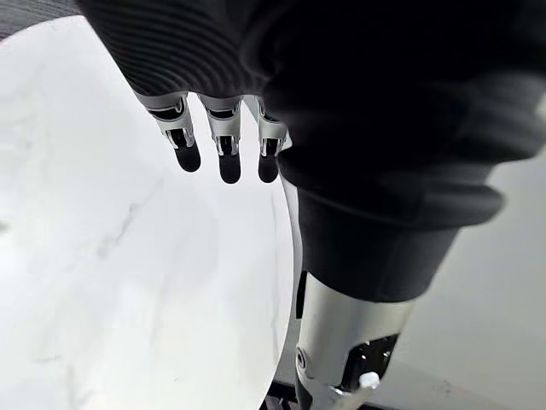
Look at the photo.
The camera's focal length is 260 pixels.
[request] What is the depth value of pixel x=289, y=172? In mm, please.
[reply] It's roughly 64 mm from the lens.
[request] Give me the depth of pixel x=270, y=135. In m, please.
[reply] 0.159 m.
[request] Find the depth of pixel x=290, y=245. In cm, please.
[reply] 59.8 cm.
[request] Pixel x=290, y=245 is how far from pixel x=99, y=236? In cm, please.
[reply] approx 37.8 cm
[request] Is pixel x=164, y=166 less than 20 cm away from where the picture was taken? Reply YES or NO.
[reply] NO
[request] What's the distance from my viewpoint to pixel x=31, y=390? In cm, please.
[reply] Roughly 24.2 cm.
